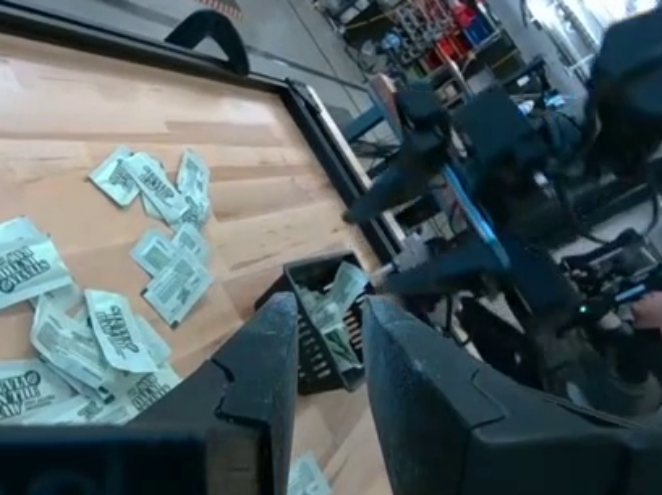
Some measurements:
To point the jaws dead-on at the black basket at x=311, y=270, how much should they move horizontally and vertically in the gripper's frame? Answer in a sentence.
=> The gripper should go 10 millimetres right and 144 millimetres down.
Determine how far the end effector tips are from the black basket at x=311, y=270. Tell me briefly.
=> Close to 375 millimetres.
